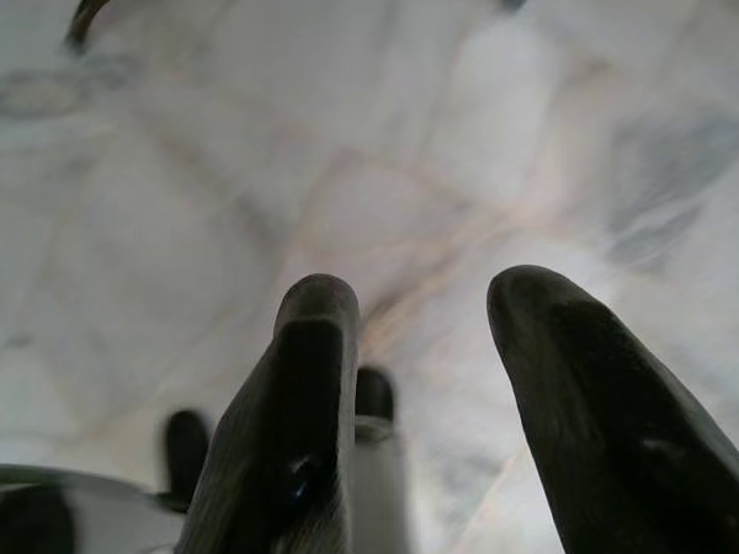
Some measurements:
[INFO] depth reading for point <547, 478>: 3.0 in.
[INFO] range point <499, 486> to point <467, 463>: 1.9 in.
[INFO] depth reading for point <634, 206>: 25.7 in.
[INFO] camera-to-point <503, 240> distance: 25.6 in.
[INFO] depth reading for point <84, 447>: 25.9 in.
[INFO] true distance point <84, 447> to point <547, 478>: 28.9 in.
